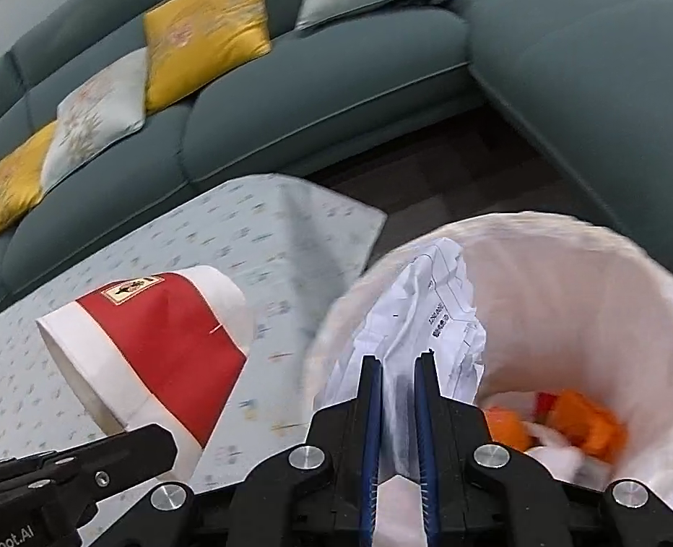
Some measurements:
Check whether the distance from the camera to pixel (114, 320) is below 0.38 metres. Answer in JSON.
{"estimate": true}

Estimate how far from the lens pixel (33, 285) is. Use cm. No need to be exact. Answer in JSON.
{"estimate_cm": 105}

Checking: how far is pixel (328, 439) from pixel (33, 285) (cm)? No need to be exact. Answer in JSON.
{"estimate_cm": 128}

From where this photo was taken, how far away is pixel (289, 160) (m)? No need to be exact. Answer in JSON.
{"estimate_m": 0.98}

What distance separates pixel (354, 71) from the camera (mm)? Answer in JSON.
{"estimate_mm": 885}

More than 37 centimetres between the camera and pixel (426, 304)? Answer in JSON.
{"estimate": false}

